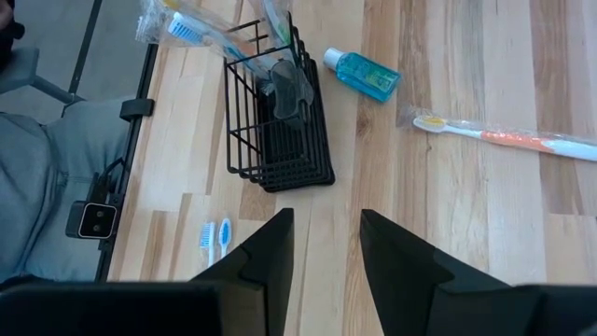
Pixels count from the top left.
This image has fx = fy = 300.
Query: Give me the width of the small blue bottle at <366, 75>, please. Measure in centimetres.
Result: 3.4 cm
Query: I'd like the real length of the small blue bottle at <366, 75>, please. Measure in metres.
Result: 0.091 m
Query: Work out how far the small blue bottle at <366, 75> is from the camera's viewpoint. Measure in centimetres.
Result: 33.6 cm
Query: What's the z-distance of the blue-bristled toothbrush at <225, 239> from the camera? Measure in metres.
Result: 0.352 m
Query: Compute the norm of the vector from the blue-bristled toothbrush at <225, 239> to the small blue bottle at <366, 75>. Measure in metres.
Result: 0.247 m
